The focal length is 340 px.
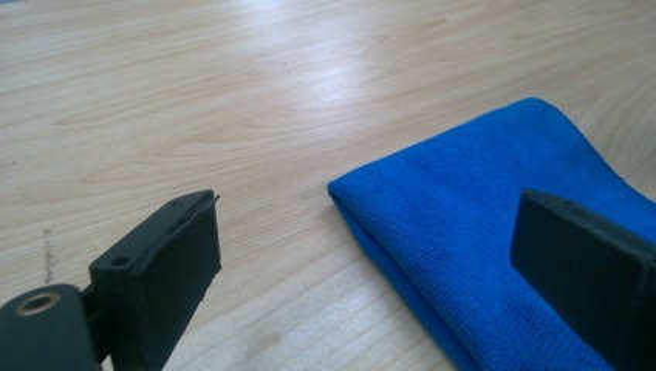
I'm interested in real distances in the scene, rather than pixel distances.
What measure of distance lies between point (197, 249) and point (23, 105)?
0.22m

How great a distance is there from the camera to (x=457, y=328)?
129 millimetres

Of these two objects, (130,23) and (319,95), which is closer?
(319,95)

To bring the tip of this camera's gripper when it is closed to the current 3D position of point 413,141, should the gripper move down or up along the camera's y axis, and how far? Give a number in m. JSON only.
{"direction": "up", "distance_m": 0.036}

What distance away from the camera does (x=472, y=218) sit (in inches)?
6.12

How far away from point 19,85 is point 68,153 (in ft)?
0.27

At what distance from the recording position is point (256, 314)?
0.470ft

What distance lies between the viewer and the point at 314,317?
14.4 centimetres

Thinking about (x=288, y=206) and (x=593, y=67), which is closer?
(x=288, y=206)

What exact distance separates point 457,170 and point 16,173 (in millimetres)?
233

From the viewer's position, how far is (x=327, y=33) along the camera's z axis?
29.1 cm

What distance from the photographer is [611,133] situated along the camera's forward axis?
23.2 centimetres

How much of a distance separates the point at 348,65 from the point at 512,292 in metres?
0.20

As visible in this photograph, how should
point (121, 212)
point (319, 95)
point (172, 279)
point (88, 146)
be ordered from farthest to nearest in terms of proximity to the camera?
point (319, 95), point (88, 146), point (121, 212), point (172, 279)

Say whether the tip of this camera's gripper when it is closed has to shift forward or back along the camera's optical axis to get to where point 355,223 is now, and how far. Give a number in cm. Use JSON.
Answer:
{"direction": "forward", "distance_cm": 4.9}

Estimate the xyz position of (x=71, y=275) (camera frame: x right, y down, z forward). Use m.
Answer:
(-0.114, 0.040, 0.148)

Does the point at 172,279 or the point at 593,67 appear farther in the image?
the point at 593,67

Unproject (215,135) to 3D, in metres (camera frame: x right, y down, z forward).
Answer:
(-0.069, -0.031, 0.206)

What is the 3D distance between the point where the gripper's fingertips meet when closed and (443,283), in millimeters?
53

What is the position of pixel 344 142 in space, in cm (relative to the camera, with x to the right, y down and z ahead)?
(1.0, -2.7, 21.0)

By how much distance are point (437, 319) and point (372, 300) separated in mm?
28

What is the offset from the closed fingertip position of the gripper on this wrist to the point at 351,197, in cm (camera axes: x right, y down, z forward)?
(0.1, -0.2, 4.3)

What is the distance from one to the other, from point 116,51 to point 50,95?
2.32 inches

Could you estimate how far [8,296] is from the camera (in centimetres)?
14.1

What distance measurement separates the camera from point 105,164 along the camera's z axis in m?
0.19

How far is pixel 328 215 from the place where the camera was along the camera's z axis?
0.18m

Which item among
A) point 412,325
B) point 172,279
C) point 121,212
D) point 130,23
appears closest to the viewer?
point 172,279
